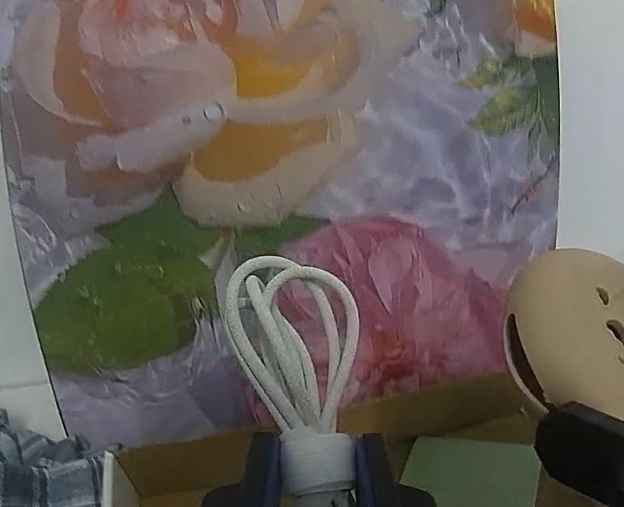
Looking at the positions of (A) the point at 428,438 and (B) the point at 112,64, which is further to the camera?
(A) the point at 428,438

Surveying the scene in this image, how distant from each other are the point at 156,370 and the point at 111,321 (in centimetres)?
3.5

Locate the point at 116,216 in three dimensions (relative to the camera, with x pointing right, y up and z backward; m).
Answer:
(-0.094, 0.019, -0.228)

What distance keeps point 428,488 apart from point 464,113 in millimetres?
187

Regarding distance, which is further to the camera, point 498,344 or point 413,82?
point 498,344

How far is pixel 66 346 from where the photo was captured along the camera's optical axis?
237 mm

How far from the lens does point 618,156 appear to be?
33.6 cm

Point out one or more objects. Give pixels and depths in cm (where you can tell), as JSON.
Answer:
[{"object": "bundled white cable", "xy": [297, 331]}, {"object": "open cardboard box", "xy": [187, 465], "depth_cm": 21.3}, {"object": "green card", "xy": [471, 485], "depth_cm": 20.6}, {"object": "floral board", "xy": [277, 136], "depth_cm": 23.1}]

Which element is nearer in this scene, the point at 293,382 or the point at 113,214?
the point at 293,382

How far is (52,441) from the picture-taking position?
9.78 inches

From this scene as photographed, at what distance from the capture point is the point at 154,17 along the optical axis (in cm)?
20.9

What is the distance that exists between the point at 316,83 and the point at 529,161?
0.402 ft

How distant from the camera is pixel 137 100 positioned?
0.712 feet

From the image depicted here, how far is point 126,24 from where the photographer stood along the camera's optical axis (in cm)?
20.7

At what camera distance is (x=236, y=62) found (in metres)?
0.220

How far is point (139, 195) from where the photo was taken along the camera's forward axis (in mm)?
227

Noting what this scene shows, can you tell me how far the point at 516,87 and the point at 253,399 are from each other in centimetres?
22.1

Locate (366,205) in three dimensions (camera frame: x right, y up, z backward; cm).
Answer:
(2.7, 2.4, -24.6)
